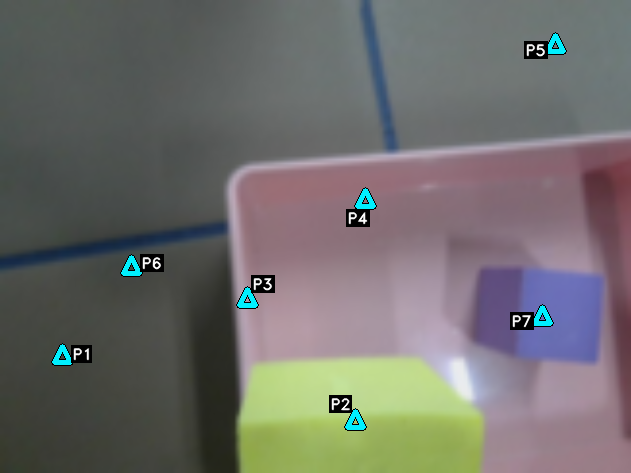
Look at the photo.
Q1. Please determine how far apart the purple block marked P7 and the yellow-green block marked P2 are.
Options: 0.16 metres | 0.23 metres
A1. 0.23 metres

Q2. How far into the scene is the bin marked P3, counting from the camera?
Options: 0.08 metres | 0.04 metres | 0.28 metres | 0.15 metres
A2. 0.28 metres

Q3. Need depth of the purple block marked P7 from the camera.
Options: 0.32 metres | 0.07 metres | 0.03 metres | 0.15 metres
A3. 0.32 metres

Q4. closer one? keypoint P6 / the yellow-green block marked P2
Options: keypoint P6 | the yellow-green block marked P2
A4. the yellow-green block marked P2

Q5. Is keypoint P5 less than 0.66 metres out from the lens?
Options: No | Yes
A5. Yes

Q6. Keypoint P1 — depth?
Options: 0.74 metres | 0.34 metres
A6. 0.34 metres

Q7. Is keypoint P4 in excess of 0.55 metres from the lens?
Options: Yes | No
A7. No

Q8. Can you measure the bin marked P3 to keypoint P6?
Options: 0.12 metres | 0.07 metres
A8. 0.12 metres

